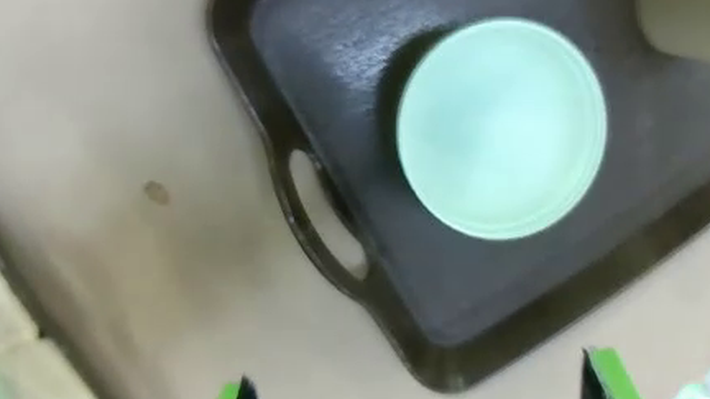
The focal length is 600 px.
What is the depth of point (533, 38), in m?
0.32
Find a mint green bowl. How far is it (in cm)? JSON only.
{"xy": [500, 115], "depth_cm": 32.9}
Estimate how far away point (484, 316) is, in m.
0.39
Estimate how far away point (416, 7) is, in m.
0.34
